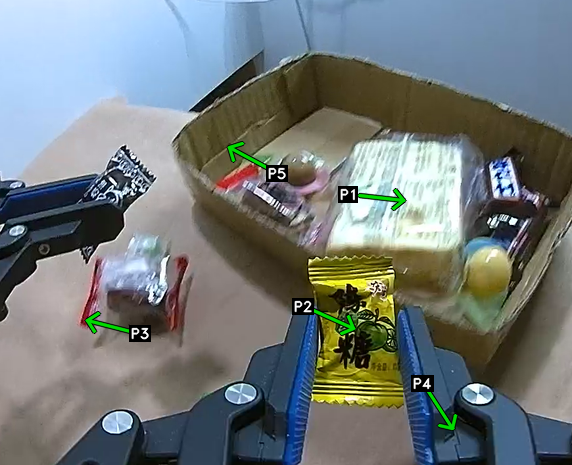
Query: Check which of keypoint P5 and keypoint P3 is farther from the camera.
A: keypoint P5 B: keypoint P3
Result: A
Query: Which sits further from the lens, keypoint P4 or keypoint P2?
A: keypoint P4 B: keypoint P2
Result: B
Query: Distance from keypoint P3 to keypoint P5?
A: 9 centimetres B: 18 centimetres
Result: B
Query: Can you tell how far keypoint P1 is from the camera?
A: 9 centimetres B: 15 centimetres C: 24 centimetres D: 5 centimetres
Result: C
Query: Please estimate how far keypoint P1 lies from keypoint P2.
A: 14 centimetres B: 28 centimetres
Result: A
